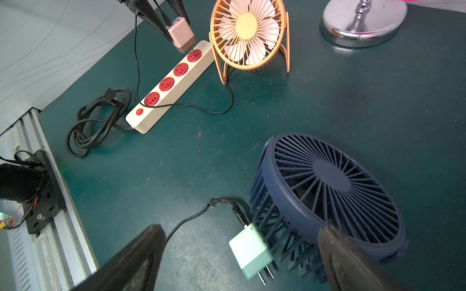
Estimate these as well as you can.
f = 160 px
(1) With one ping from a sonar on the camera, would it pick up the echo off the navy blue round fan before the one off the pale pink square plug adapter at (180,35)?
A: no B: yes
Solution: B: yes
(2) Suppose both were swapped for identical balls at the same spots. Which ball would appear tinier, the pale pink square plug adapter at (180,35) or the navy blue round fan?
A: the navy blue round fan B: the pale pink square plug adapter
Solution: B: the pale pink square plug adapter
(3) Looking at this photo directly, which side of the picture is the navy blue round fan on, right or left?
A: left B: right
Solution: B: right
(4) Measured horizontally, which is nearer the right border of the photo: the pale pink square plug adapter at (180,35) or the navy blue round fan?
A: the navy blue round fan B: the pale pink square plug adapter
Solution: A: the navy blue round fan
(5) If something is placed just left of the pale pink square plug adapter at (180,35) in the picture, is it on the side of the pale pink square plug adapter at (180,35) that faces the mint green plug adapter at (251,251)?
A: yes B: no
Solution: B: no
(6) If objects were handed over in order from the top of the image to the bottom, which of the navy blue round fan or the mint green plug adapter at (251,251) would be handed over first?
A: the mint green plug adapter B: the navy blue round fan
Solution: B: the navy blue round fan
